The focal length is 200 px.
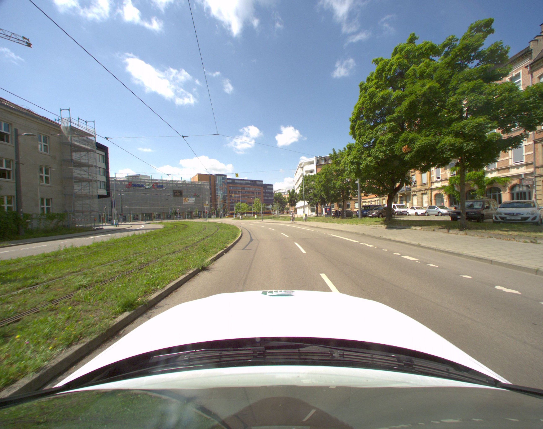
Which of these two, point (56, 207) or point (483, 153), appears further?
point (56, 207)

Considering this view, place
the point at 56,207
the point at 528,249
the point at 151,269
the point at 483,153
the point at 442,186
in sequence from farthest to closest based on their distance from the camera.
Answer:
the point at 442,186 > the point at 56,207 > the point at 483,153 > the point at 528,249 > the point at 151,269

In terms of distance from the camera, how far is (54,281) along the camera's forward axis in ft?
15.9

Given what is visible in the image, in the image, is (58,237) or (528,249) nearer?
(528,249)

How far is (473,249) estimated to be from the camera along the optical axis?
282 inches

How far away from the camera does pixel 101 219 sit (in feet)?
92.7

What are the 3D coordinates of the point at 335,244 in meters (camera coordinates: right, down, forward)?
(3.01, 1.57, 10.22)

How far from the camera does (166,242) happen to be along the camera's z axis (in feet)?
37.2

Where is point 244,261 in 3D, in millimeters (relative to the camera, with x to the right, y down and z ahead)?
(-1043, 1619, 6917)

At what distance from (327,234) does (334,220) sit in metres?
15.8

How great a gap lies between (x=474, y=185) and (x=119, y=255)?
35747mm

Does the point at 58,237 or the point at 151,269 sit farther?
the point at 58,237

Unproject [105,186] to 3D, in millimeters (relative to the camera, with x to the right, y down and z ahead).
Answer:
(-47699, -7482, 57139)

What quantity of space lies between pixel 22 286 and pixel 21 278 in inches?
33.4

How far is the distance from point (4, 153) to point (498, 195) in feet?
172

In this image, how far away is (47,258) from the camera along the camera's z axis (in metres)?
8.33

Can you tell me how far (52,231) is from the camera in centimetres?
1984

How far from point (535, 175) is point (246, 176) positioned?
94.9 ft

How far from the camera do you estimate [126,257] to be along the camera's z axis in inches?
296

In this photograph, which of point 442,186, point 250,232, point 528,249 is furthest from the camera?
point 442,186

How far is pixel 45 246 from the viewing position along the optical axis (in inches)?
517

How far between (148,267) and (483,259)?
991 centimetres

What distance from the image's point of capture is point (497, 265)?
18.6ft
